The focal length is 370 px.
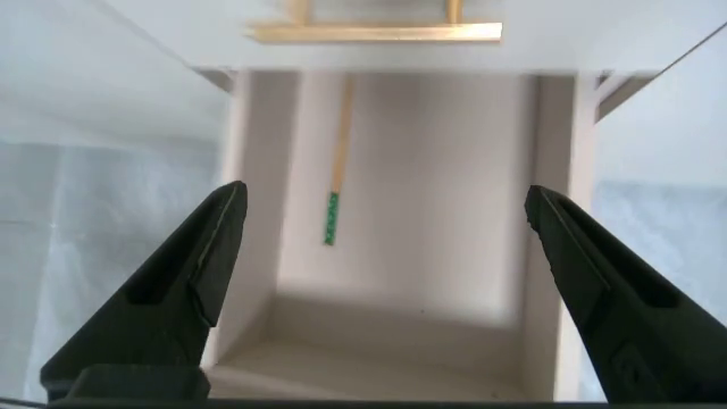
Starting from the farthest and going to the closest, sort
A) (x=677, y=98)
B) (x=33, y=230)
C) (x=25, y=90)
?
(x=33, y=230), (x=25, y=90), (x=677, y=98)

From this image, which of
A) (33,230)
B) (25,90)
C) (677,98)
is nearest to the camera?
(677,98)

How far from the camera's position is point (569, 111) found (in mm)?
349

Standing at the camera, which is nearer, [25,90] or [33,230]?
[25,90]

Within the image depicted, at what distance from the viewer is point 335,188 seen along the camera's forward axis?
0.503 meters

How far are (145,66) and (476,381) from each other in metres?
0.490

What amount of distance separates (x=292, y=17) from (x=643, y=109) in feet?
1.233

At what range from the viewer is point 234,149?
387 millimetres

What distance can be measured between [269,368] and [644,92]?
1.555 ft

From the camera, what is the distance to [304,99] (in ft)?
1.647

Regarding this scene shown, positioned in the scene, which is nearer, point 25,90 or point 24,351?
point 25,90

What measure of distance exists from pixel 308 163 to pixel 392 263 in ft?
0.575

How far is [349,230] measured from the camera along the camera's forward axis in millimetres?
498

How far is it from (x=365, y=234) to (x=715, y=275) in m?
0.720

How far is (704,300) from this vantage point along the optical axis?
72.0 cm

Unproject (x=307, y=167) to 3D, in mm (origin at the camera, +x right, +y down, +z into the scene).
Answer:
(-74, -48, 508)

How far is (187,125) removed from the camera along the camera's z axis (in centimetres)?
57.9

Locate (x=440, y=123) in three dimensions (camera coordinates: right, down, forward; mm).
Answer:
(103, -105, 488)

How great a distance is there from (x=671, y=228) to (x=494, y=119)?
21.20 inches

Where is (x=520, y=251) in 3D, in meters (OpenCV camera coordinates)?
(0.197, 0.060, 0.458)

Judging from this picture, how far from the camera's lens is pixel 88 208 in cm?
103.0

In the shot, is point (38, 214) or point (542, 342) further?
point (38, 214)

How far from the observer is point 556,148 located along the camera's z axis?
1.229 ft
